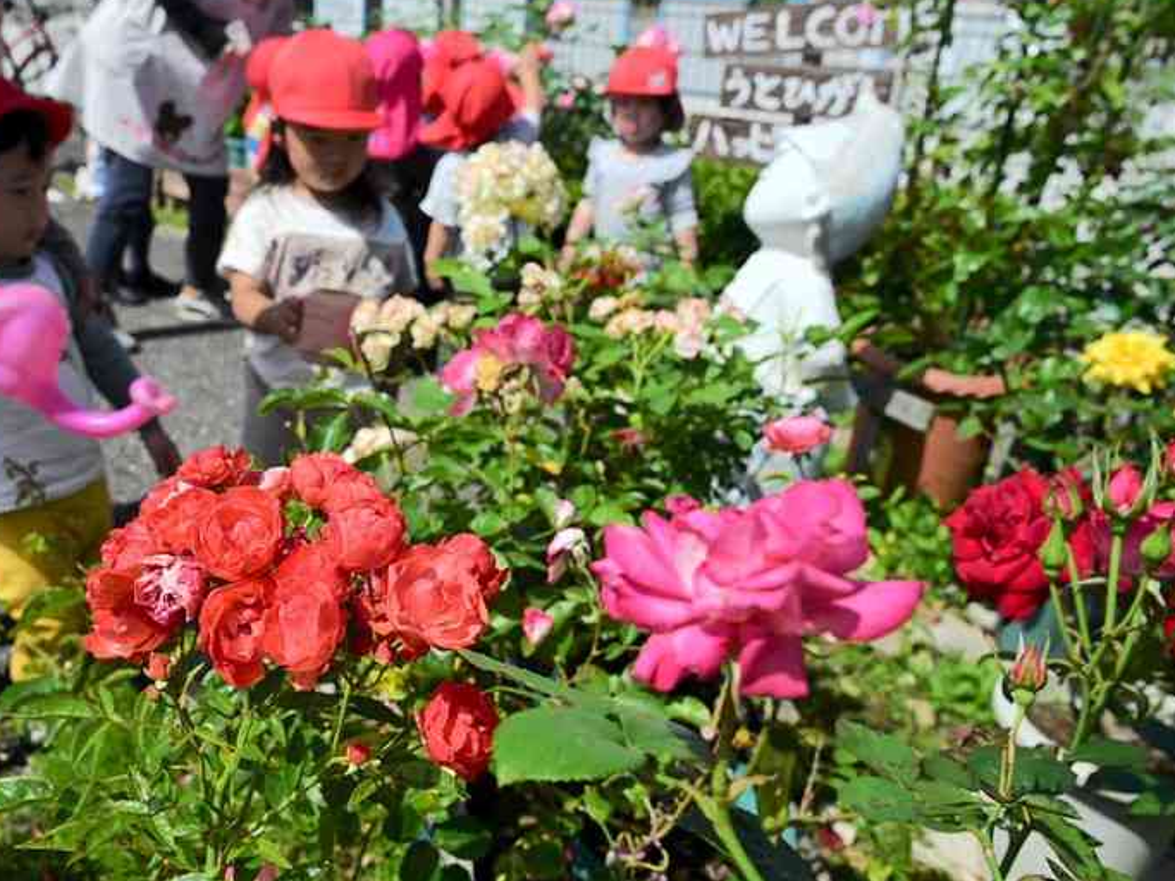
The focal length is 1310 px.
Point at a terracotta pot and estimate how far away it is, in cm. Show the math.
Location: (917, 429)
Edge pixels: (854, 348), (967, 492)
Span in the image = sqrt((967 - 854)**2 + (492 - 348)**2) = 183 px
Real span ~ 35.7 cm
Depth = focal length * real span / span in the image = 1310 * 35.7 / 183 = 255.6 cm
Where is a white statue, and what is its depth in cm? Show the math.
Location: (809, 241)
Edge pixels: (771, 393), (867, 86)
Span in the image = sqrt((867 - 771)**2 + (393 - 86)**2) = 322 px
Real span ~ 44.1 cm
Depth = focal length * real span / span in the image = 1310 * 44.1 / 322 = 179.4 cm
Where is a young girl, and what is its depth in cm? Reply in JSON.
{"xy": [0, 436], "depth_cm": 173.3}
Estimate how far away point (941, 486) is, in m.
2.547
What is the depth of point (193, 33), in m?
3.186
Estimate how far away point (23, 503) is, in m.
1.717
